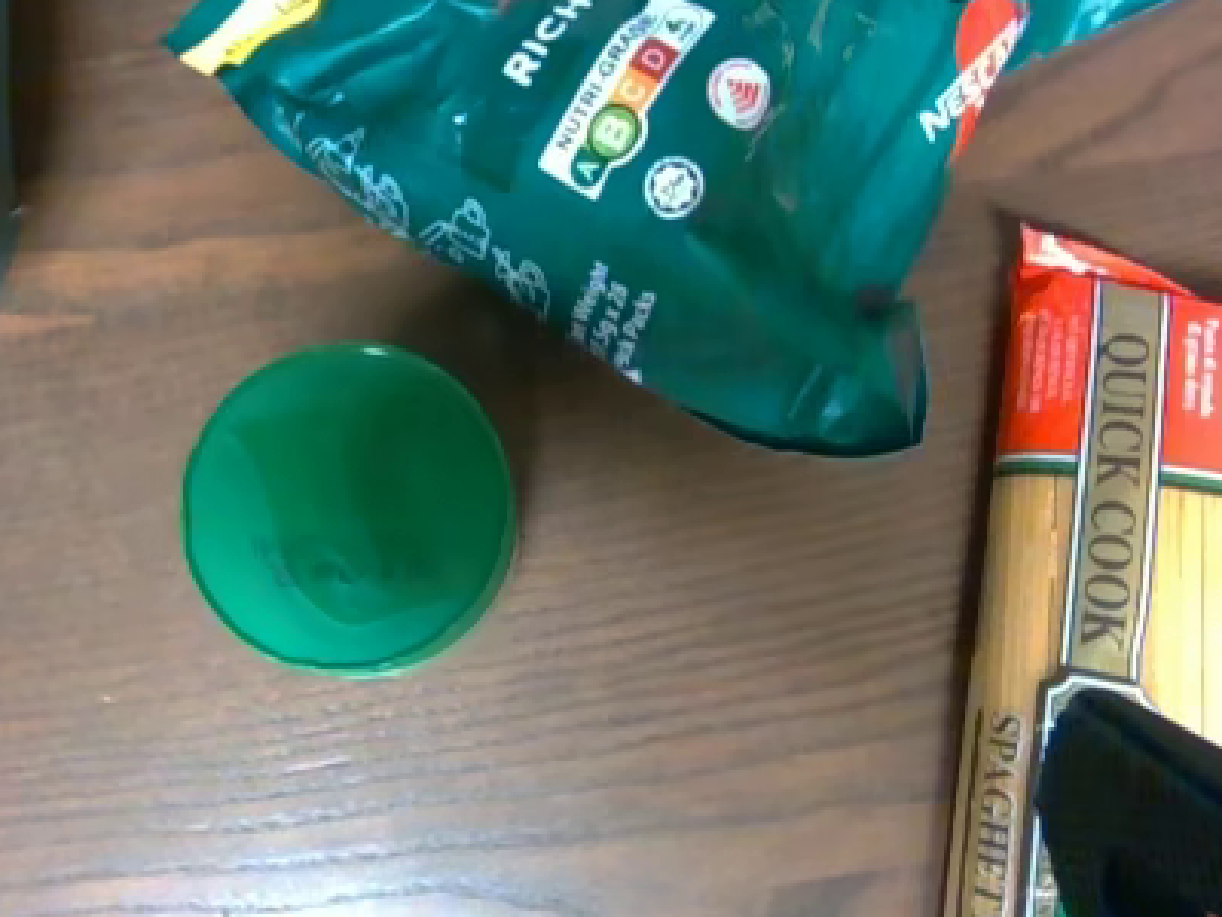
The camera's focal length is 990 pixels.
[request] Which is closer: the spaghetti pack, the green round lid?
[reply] the green round lid
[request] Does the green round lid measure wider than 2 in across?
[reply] yes
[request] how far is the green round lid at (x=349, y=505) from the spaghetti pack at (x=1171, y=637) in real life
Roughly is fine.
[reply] I'd say 8 in.
